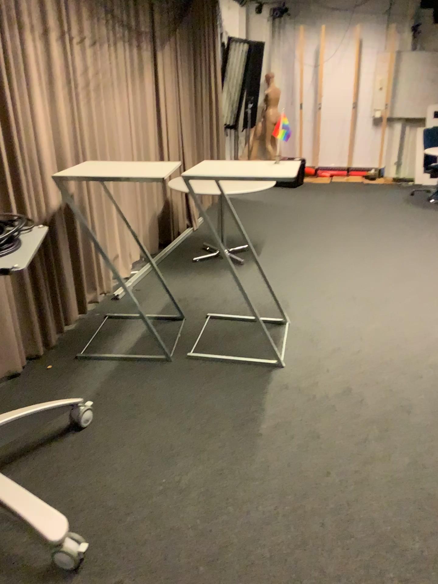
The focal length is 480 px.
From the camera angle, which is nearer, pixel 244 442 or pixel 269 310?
pixel 244 442

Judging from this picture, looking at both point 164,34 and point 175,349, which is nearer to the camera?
point 175,349

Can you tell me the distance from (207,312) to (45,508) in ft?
6.53

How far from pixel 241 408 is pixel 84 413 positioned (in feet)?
2.54

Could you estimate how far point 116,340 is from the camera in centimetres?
314

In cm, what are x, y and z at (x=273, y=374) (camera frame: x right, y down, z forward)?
(32, 51, 276)

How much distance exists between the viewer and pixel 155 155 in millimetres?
4609

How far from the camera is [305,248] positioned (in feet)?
16.0

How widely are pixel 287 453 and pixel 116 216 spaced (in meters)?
2.44

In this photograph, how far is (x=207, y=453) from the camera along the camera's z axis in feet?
7.05

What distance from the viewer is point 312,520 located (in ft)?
5.96

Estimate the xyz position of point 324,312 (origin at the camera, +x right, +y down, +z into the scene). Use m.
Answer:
(0.76, 0.19, 3.48)

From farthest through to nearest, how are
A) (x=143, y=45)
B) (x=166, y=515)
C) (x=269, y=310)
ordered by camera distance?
(x=143, y=45)
(x=269, y=310)
(x=166, y=515)

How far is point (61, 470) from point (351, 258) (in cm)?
336

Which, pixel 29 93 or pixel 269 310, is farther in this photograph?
pixel 269 310

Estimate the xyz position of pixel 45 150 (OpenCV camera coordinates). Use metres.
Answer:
(-1.03, -0.81, 2.89)

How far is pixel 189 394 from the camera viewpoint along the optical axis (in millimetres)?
2584

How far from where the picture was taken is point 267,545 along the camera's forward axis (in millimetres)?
1712

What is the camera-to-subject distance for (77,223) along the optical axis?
3271 mm

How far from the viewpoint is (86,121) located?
3305 mm

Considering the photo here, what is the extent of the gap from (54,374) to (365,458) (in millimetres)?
1719

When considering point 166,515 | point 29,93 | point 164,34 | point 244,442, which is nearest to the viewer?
point 166,515

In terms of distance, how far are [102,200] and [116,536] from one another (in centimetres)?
247
